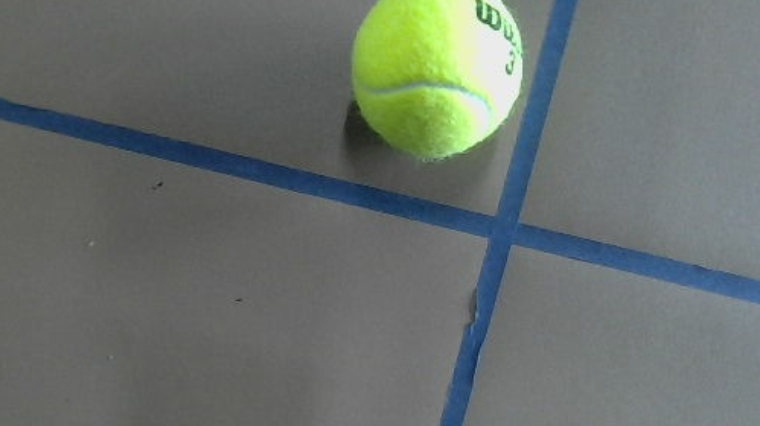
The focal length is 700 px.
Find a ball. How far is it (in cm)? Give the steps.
Location: (436, 67)
Edges: (373, 128), (500, 1)
Span in pixels = √((500 - 373)² + (128 - 1)²) = 180 px
Actual span ≈ 6.6 cm
Distance from the camera = focal length · actual span / span in pixels = 700 · 6.6 / 180 = 25.7 cm
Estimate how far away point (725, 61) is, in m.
0.309
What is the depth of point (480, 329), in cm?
32.2
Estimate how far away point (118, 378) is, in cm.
33.5
